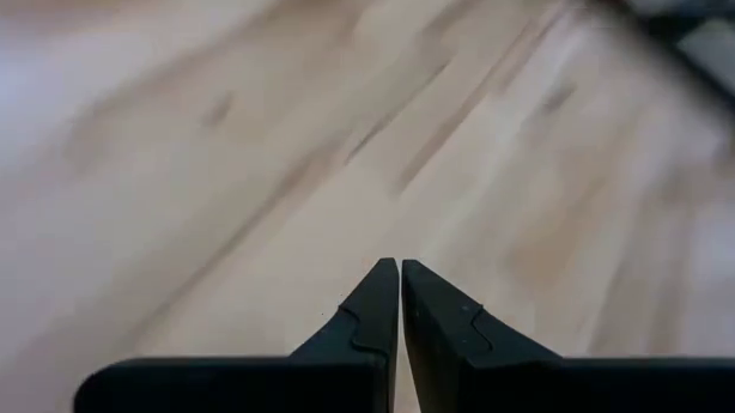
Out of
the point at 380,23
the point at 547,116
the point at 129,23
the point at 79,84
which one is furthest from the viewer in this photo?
the point at 547,116

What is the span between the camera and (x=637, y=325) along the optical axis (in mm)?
312

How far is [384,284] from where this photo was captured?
0.284 ft

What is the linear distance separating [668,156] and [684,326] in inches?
7.74

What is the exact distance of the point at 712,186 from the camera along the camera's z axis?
438mm

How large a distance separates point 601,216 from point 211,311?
1.089ft

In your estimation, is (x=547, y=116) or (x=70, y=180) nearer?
(x=70, y=180)

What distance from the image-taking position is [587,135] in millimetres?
391

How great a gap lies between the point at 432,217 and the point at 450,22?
22.1 cm

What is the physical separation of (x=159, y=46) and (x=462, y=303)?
0.275 meters

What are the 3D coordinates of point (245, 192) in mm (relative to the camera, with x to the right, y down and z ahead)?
(-76, -9, 240)

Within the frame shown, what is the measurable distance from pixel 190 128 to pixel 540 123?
12.09 inches

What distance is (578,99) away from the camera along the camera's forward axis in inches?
16.20

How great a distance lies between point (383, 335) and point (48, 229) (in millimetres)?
212

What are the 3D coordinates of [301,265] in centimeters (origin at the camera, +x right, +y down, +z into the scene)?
(-4.0, 3.6, 23.4)

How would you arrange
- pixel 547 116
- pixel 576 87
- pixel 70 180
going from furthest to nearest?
pixel 576 87 → pixel 547 116 → pixel 70 180

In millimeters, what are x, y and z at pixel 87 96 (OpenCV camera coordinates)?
(-168, -66, 229)

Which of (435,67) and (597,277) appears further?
(435,67)

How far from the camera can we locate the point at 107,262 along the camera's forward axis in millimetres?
199

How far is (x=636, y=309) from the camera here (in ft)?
1.045

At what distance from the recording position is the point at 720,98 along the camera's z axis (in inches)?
20.18

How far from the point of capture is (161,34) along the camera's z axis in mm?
265
